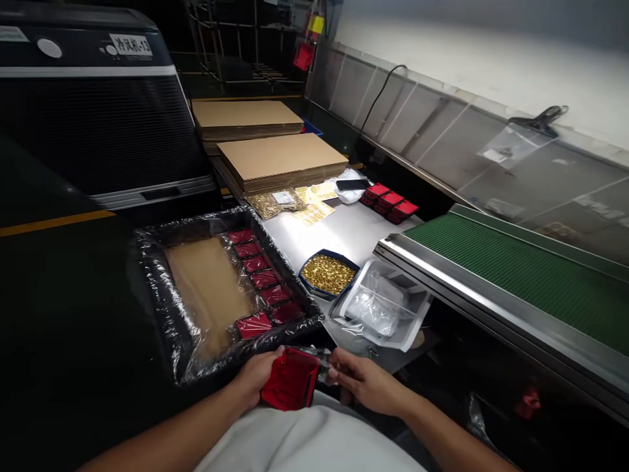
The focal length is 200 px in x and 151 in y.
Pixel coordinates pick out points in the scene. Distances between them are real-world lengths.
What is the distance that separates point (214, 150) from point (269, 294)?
908mm

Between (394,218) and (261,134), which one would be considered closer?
(394,218)

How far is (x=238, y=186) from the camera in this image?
2.630ft

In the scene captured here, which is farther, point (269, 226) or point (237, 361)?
point (269, 226)

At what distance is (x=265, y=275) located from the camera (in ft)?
2.25

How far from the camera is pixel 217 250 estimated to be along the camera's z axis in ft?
2.44

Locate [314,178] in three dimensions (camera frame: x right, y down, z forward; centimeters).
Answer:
(-0.2, -34.1, 91.0)

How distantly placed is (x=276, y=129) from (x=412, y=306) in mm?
1172

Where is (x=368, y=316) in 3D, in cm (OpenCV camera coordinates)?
(15.7, 31.4, 61.4)

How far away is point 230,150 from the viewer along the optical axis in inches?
197.33

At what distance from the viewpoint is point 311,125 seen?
117.3cm

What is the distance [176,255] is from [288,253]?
0.41 metres

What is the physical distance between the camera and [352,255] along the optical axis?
815 mm

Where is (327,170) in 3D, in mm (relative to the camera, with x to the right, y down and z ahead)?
(57, -388, 917)

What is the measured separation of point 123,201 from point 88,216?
38.5 centimetres

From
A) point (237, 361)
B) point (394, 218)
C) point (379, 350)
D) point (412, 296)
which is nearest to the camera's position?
point (237, 361)

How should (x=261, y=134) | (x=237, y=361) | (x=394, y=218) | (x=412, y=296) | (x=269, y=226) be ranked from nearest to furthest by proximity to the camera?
1. (x=237, y=361)
2. (x=412, y=296)
3. (x=269, y=226)
4. (x=394, y=218)
5. (x=261, y=134)

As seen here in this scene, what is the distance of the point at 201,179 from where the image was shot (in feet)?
3.48

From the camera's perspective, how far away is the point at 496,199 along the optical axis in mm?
736

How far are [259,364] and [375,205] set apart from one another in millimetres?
831

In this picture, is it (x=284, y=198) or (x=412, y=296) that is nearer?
(x=412, y=296)

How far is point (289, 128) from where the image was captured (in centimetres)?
102.4

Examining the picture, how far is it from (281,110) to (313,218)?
0.82 meters
